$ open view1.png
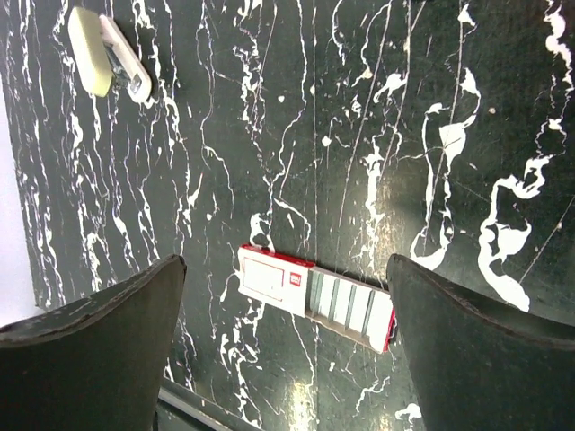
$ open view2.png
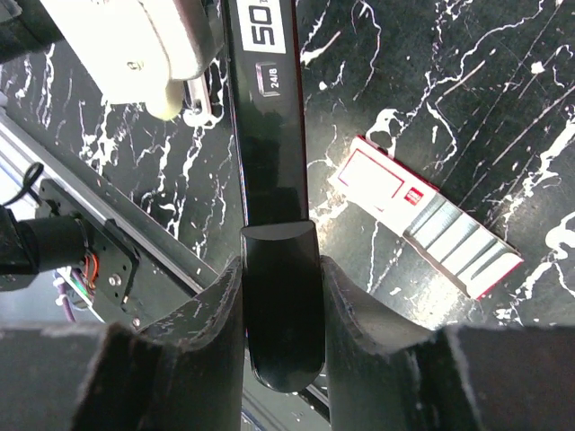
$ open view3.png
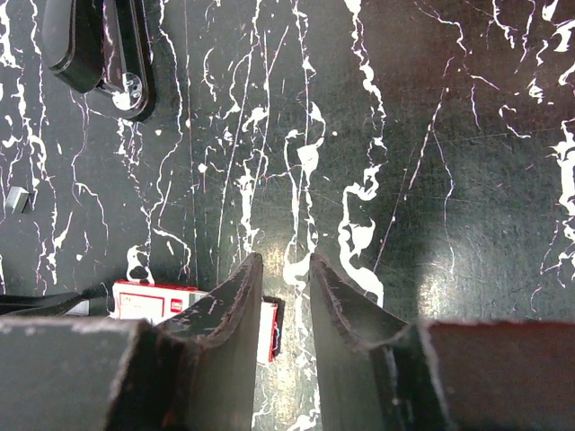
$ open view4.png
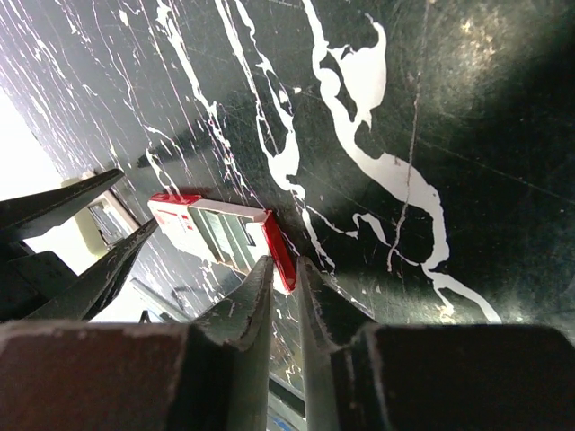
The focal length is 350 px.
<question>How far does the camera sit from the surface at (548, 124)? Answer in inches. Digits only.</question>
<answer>2.4</answer>
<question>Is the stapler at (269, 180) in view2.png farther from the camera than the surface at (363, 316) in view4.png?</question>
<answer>Yes</answer>
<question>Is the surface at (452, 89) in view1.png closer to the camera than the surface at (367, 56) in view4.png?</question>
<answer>No</answer>
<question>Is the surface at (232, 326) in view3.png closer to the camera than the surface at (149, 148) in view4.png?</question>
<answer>Yes</answer>
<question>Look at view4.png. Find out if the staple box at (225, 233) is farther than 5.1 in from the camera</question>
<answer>Yes</answer>
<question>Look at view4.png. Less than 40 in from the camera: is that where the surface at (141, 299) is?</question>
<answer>Yes</answer>
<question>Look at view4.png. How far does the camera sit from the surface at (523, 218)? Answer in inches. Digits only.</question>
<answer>2.9</answer>
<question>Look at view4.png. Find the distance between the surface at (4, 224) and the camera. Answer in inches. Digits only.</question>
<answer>7.9</answer>
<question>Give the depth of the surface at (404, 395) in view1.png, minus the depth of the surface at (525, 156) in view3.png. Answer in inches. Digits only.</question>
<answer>1.5</answer>
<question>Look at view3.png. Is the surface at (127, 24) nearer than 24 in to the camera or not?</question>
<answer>Yes</answer>
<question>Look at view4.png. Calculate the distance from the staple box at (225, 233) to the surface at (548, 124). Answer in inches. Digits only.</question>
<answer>5.5</answer>
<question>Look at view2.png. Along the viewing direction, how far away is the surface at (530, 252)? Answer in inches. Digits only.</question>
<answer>8.5</answer>
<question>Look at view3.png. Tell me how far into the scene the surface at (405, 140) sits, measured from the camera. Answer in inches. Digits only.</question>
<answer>8.5</answer>
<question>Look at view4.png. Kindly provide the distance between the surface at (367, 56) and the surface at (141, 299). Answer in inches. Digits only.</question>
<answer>32.1</answer>
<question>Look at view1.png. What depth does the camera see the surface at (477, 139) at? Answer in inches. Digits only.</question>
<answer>7.3</answer>
